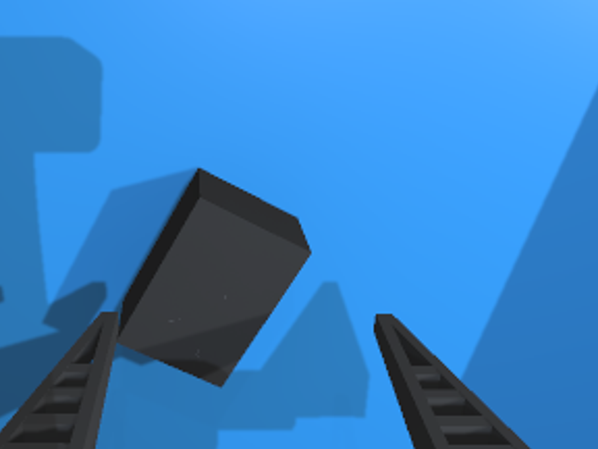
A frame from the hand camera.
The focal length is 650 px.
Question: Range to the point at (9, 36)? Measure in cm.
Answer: 16.6 centimetres

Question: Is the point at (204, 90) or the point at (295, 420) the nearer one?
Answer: The point at (204, 90)

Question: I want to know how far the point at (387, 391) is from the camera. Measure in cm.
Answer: 23.5 centimetres

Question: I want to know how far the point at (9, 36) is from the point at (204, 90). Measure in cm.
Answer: 5.5 centimetres

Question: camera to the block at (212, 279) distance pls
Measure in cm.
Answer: 17.9 centimetres

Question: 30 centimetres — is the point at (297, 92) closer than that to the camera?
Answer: Yes

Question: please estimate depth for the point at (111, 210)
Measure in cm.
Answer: 19.1 centimetres

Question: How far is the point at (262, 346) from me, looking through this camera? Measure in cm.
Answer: 21.9 centimetres

